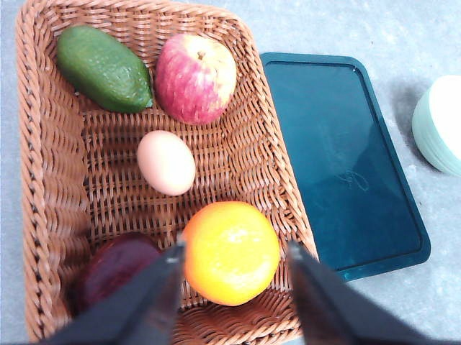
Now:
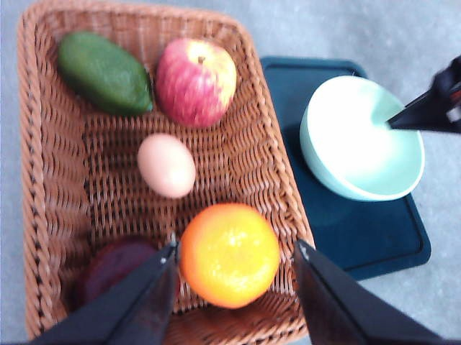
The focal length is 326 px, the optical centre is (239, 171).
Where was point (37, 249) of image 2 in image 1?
[37, 247]
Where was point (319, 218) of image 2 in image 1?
[319, 216]
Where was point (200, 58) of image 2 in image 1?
[200, 54]
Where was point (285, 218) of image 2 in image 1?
[285, 215]
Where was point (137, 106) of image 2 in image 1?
[137, 103]
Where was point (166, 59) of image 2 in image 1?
[165, 54]
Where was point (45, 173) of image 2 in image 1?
[44, 170]
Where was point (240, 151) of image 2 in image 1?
[240, 148]
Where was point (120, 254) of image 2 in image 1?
[120, 251]
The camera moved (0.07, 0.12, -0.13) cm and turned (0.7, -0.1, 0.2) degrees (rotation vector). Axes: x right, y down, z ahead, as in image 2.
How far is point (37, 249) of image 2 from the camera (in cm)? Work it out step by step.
In image 1: (37, 247)
Lens distortion: small
With the camera's turn undone = (37, 247) rotated by (-0.7, 0.1, -0.2) degrees = (37, 252)
Disparity in y = 252 − 249 = 3 px, too small to triangulate
Depth by eye ≈ 20.1 cm
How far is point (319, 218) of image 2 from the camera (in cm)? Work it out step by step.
In image 1: (319, 216)
Lens distortion: small
With the camera's turn undone = (319, 216) rotated by (-0.7, 0.1, -0.2) degrees = (320, 220)
Disparity in y = 220 − 218 = 2 px, too small to triangulate
Depth by eye ≈ 34.7 cm
